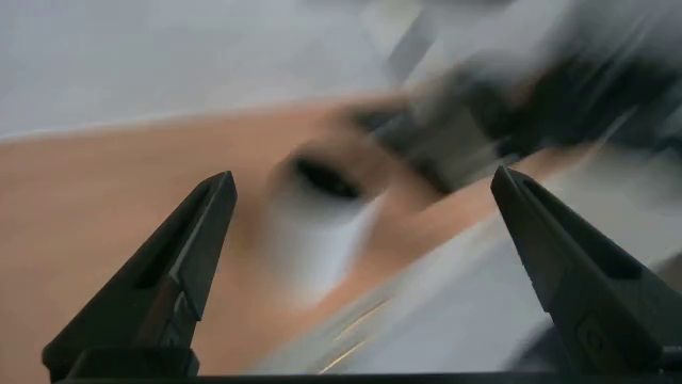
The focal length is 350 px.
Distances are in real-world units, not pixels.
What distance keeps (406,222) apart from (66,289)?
607mm

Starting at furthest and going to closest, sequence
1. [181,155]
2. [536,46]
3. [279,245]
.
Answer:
[536,46] → [181,155] → [279,245]

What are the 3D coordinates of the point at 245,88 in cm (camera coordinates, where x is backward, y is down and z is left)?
(-85.2, -26.5, 23.0)

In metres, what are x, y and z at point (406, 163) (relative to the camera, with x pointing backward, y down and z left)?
(-0.969, -0.090, -0.186)

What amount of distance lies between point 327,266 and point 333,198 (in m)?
0.089

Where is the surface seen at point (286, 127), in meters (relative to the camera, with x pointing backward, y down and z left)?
(-0.923, -0.181, 0.142)

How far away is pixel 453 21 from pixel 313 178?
3.370ft

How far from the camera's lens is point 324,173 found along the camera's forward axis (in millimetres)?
491

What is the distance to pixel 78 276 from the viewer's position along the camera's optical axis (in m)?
0.465

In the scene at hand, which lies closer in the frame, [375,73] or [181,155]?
[181,155]

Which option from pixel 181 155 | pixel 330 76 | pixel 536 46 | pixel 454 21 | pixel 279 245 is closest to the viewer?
pixel 279 245

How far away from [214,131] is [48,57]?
0.319 m

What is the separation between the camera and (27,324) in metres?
0.407

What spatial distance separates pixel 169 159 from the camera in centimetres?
69.3

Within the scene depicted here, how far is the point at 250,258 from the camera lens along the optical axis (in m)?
0.571

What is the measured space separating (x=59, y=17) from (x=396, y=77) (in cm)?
97.8

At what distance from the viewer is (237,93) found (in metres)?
0.846

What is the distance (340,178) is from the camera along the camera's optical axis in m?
0.492

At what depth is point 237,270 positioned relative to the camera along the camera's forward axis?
547 mm

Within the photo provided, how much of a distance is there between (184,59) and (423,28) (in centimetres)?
79.1

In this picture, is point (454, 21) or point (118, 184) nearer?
point (118, 184)

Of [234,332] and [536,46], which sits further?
[536,46]

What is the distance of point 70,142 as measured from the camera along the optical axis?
2.120ft
